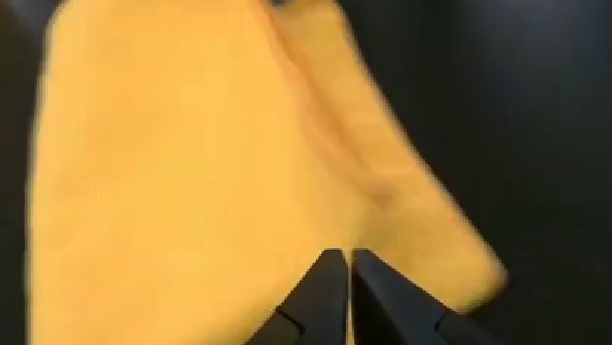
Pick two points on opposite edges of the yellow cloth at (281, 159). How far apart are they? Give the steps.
Actual size ≈ 16.7 cm
Edge pixels: (33, 159), (421, 159)
Apparent size = 421 − 33 = 388 px
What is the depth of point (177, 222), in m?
0.18
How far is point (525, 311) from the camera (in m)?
0.16
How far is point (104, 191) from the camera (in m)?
0.19
